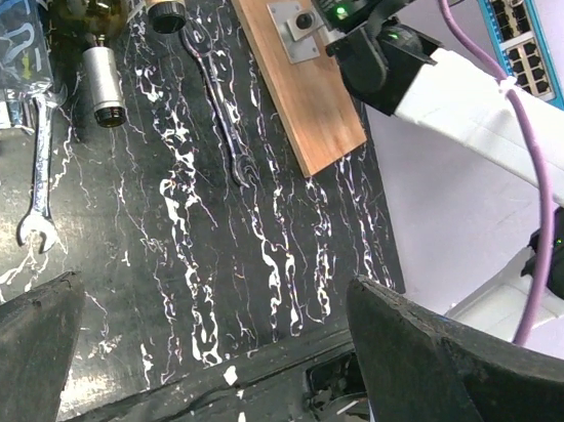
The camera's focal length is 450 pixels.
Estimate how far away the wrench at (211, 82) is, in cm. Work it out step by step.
True size ≈ 22.4 cm
Edges: (189, 23), (250, 183)
Size in pixels = √((250 - 189)² + (183 - 23)²) = 171 px
Depth = focal length · true size / size in pixels = 450 · 22.4 / 171 = 58.9 cm
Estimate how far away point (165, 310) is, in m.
0.469
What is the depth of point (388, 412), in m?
0.112
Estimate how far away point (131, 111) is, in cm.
48.8
